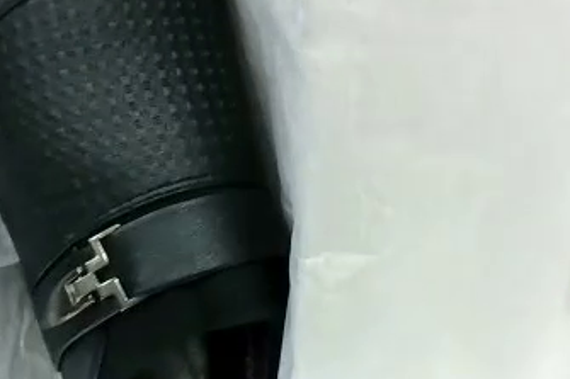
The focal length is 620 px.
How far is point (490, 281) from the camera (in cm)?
20.7
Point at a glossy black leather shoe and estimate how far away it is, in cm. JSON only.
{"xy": [111, 114], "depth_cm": 15.4}
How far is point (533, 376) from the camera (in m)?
0.25
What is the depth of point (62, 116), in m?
0.15
